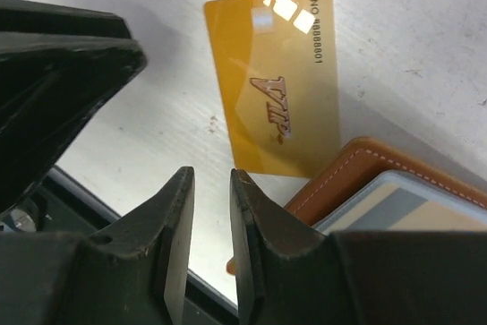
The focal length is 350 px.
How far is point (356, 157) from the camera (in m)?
0.116
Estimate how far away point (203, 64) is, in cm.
16.5
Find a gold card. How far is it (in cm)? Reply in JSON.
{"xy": [272, 38], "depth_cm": 14.4}
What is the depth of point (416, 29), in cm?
12.0
